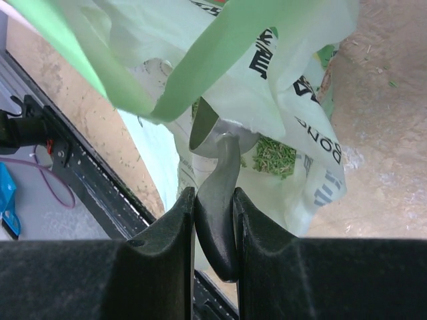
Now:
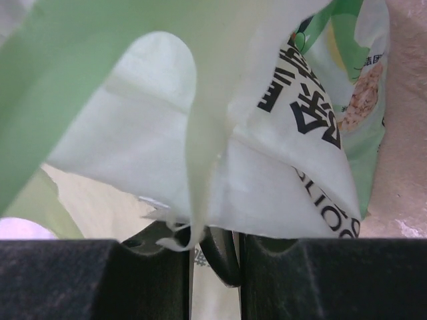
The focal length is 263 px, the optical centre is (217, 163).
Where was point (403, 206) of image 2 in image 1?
[339, 131]
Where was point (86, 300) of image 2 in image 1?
on the gripper
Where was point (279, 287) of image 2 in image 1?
on the gripper
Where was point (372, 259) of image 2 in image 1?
on the gripper
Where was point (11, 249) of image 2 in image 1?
on the gripper
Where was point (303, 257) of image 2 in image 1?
on the gripper
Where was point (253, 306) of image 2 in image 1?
on the gripper
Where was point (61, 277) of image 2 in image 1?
on the gripper
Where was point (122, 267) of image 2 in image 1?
on the gripper
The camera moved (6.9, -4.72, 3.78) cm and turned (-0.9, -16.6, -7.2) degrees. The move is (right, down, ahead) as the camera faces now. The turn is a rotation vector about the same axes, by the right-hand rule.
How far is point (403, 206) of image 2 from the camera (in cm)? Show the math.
In image 1: (339, 131)
Lens distortion: small
Without the rotation = (339, 131) rotated by (0.9, 16.6, 7.2) degrees = (454, 144)
Parallax in y = 144 - 206 = -62 px
Pixels from centre = 144 - 163 = -19 px
Depth = (focal length · move down - pixels from centre · move ahead) / parallax = (263 · (-4.72) - (-19) · 3.78) / (-62) = (-1241.36 - (-71.82)) / (-62) = -1169.54 / (-62) = 18.9 cm
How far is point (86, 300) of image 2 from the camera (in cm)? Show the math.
In image 1: it moves with the camera, so can't triangulate
Depth by eye ≈ 3.2 cm
